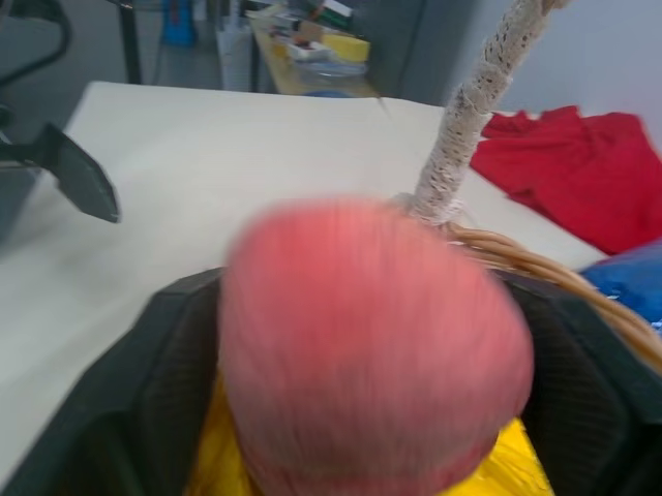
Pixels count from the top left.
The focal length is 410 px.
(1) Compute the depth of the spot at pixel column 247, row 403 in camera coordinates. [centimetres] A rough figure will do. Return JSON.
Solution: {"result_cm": 6}
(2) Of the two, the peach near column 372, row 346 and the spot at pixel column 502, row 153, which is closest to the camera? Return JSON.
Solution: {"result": "peach near column 372, row 346"}
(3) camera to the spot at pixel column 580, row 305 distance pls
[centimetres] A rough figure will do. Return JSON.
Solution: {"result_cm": 7}
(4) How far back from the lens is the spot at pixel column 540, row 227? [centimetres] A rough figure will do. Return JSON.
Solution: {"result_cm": 43}
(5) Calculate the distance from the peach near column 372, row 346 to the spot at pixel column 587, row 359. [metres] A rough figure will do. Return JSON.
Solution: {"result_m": 0.03}
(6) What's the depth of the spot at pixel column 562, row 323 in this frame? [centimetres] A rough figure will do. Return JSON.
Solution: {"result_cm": 7}
